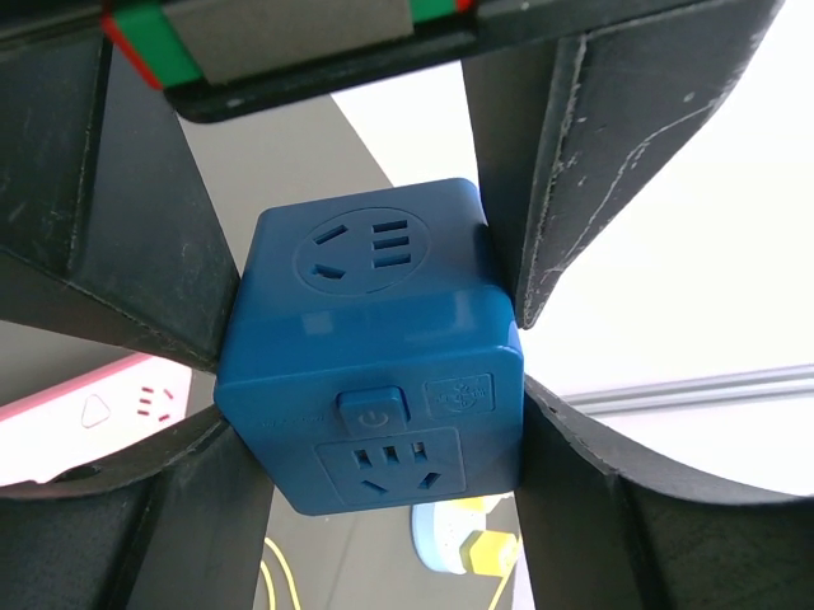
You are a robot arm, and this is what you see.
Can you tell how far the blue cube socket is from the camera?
0.089 m

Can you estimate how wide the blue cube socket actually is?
0.056 m

